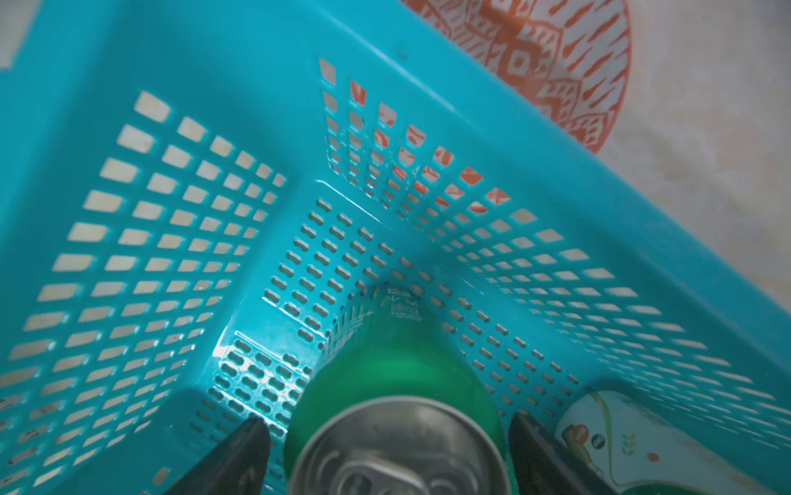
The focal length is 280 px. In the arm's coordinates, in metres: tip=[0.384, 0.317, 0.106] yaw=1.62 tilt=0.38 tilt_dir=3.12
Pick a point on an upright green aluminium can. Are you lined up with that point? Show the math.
Upright green aluminium can: at (399, 372)
Where the gripper would land: (391, 419)
Error right in the image ≈ 0.001 m
Error up in the image ≈ 0.025 m
Image right, in the arm's axes = (cos(yaw), sin(yaw)) = (cos(1.62), sin(1.62)) = (-0.049, 0.999)
Image up, in the arm's axes = (-sin(yaw), cos(yaw)) = (-0.999, -0.049)
Move = error right * image right + error up * image up = 0.001 * (-0.049, 0.999) + 0.025 * (-0.999, -0.049) = (-0.025, 0.000) m
New position = tip + move = (0.384, 0.317) + (-0.025, 0.000) = (0.359, 0.317) m
Distance to move = sqrt((-0.025)^2 + 0.000^2) = 0.025 m
Lined up (within 0.02 m)? 0.025 >= 0.02, so no
